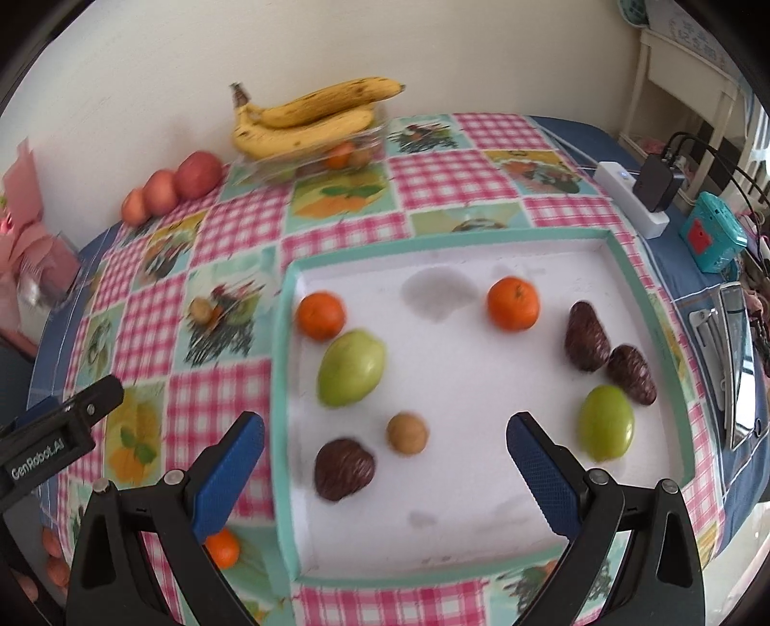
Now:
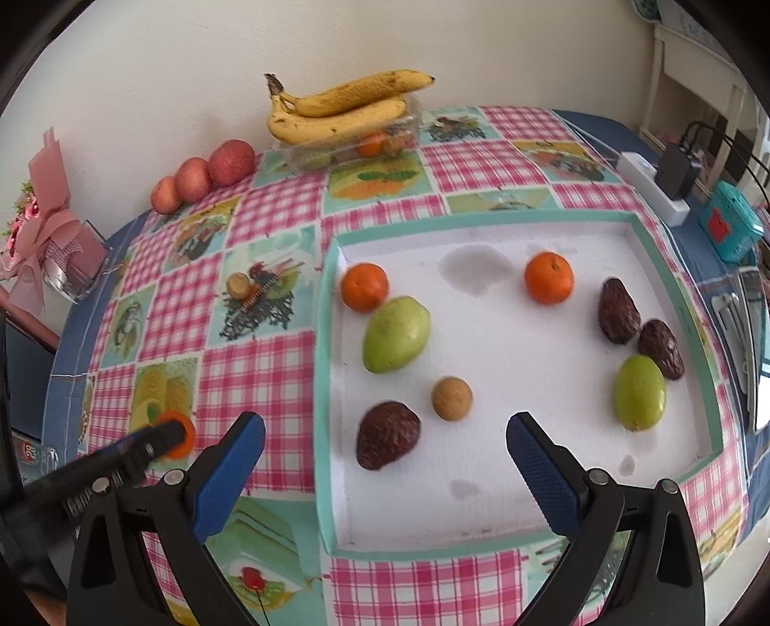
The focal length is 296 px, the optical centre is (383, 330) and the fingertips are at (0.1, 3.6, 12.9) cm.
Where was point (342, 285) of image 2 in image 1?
[299, 315]
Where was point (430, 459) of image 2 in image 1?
[387, 491]
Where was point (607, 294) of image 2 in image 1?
[575, 321]
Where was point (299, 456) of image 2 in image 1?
[262, 484]
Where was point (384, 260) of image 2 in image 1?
[343, 284]
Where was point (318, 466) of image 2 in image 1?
[278, 497]
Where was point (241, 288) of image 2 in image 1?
[203, 313]
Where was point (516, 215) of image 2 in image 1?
[481, 235]
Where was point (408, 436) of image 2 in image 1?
[364, 470]
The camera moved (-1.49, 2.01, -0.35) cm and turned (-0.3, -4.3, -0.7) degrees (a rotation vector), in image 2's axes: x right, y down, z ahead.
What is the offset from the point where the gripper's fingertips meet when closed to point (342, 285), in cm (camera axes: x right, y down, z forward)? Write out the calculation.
In image 1: (299, 315)
Lens distortion: small
Without the rotation = (299, 315) rotated by (0.3, 4.3, 0.7) degrees = (323, 313)
Shift in y = 313 - 285 = 28 px
Pixels from centre = 313 - 330 = -17 px
Depth = (focal length · move down - pixels from centre · move ahead) / shift = (296 · 2.01 - (-17) · (-0.35)) / 28 = (594.96 - 5.95) / 28 = 589.01 / 28 = 21.0 cm
Right of the camera = (x - centre x) · depth / focal length = (342 - 383) · 21.0 / 296 = -2.9 cm
Down from the camera = (y - centre y) · depth / focal length = (285 - 330) · 21.0 / 296 = -3.2 cm
From the fingertips = (right, down, depth) - fingertips = (-2.9, -3.2, 21.0) - (0.1, 3.6, 12.9) = (-3.0, -6.8, 8.1) cm
Between the fingers? no
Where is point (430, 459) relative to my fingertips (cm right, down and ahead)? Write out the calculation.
In image 1: (387, 491)
Lens distortion: too large to triangulate
Depth by eye ≈ 17.0 cm
Right of the camera ≈ 2.9 cm
Down from the camera ≈ 8.0 cm
From the fingertips = (right, down, depth) - fingertips = (2.9, 8.0, 17.0) - (0.1, 3.6, 12.9) = (2.8, 4.4, 4.1) cm
Between the fingers? no
